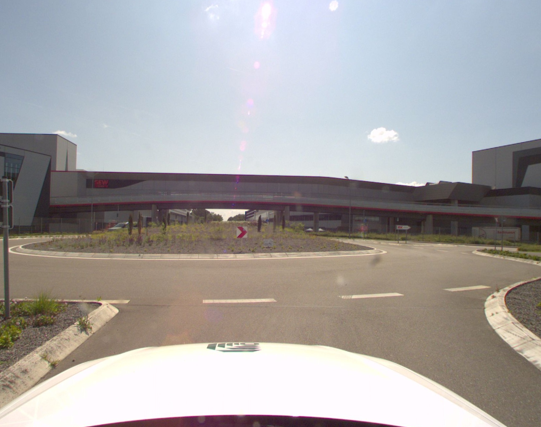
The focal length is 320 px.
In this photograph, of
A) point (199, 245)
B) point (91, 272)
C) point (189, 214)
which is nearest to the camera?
point (91, 272)

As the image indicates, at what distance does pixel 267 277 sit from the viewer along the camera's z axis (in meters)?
9.01

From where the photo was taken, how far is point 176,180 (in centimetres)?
6846

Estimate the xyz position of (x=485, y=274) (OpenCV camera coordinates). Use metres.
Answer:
(6.75, 1.95, 11.20)

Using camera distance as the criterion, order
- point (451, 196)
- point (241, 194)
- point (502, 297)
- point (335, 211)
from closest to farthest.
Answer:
1. point (502, 297)
2. point (241, 194)
3. point (335, 211)
4. point (451, 196)

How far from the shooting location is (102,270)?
9207 millimetres

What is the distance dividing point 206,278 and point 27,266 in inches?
264

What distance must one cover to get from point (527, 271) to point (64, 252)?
1880 centimetres

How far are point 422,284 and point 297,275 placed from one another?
3154 mm

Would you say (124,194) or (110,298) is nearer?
(110,298)

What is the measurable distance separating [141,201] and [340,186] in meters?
44.3

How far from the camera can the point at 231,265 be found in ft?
36.0

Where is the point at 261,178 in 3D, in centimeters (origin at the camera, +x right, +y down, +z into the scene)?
(-244, -749, 7052)

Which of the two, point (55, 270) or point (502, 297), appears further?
point (55, 270)

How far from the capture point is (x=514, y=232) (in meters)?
70.4

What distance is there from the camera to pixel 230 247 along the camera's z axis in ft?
50.0

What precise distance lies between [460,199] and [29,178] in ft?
304

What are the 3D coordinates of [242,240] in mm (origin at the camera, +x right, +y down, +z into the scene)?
(-1734, 1507, 18009)

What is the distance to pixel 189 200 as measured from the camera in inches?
2244

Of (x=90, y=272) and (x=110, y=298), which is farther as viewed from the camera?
(x=90, y=272)

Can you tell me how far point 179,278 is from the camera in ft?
27.5

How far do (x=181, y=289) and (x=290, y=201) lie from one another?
173 ft

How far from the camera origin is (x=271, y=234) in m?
21.8
